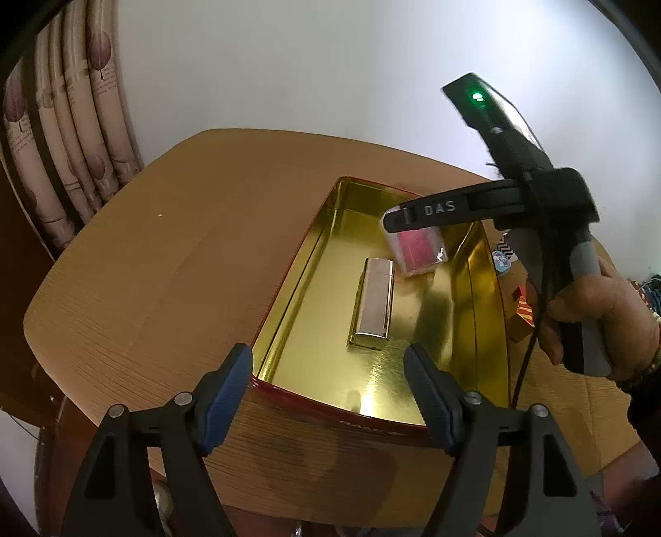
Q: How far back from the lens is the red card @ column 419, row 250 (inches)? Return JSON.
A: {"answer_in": 8.9}
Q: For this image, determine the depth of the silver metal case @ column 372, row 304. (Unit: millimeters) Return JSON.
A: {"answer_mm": 201}
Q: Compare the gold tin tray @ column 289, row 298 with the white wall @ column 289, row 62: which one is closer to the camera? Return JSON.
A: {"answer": "gold tin tray"}
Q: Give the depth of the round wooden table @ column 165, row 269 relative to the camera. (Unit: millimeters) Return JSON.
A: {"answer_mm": 236}
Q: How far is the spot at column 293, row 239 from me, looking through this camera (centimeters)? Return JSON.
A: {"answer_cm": 27.3}
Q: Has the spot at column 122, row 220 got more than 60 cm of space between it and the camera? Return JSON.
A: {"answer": false}
